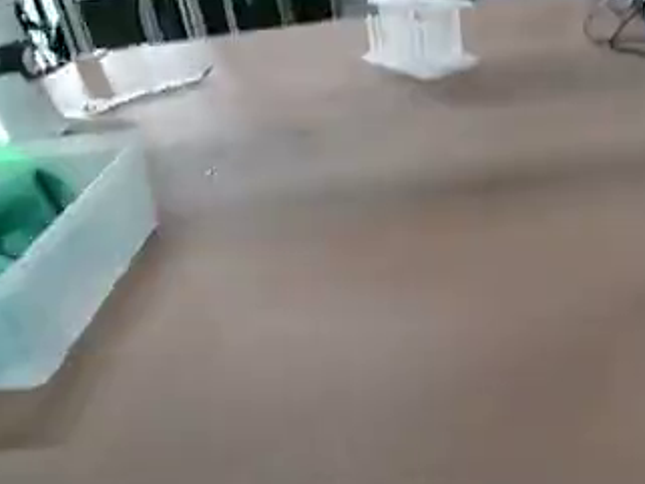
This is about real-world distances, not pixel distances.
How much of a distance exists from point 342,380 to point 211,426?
0.096m

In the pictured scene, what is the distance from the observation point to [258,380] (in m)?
0.576

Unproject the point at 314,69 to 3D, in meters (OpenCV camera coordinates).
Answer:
(-0.010, -0.297, 1.402)

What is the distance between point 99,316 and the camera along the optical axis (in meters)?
0.718

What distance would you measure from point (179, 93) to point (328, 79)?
273 mm

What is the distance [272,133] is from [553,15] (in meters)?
0.687

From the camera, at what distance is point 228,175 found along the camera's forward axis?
0.991 metres

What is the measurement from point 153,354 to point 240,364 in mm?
84

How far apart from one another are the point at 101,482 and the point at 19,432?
106mm

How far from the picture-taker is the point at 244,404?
55.4 centimetres

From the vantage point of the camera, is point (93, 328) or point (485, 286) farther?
point (93, 328)

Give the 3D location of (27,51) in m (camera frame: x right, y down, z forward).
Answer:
(-0.423, -0.272, 1.219)

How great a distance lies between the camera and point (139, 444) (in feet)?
1.757

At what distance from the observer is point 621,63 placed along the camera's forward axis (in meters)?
1.129

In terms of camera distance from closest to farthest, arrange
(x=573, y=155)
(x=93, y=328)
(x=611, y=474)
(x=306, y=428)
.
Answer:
(x=611, y=474)
(x=306, y=428)
(x=93, y=328)
(x=573, y=155)

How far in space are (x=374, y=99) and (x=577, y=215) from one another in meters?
0.522

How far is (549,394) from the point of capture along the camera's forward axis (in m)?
0.492

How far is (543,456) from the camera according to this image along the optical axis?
442 millimetres

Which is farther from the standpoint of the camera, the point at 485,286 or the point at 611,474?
the point at 485,286

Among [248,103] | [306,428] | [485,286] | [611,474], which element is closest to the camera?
[611,474]

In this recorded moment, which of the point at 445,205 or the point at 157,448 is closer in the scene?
the point at 157,448

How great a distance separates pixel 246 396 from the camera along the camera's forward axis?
0.561 m

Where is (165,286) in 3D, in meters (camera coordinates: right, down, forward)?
(-0.144, 0.043, 0.748)
